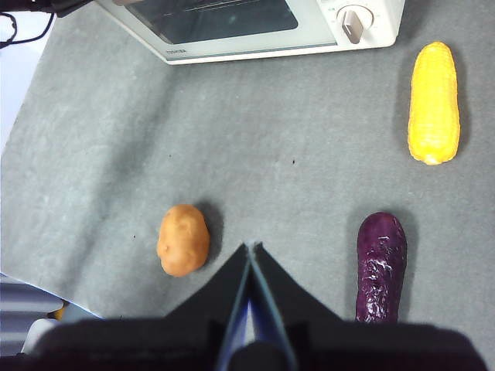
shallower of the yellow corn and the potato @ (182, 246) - The yellow corn
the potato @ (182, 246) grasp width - 0.063 metres
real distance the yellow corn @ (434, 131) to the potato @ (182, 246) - 0.298 metres
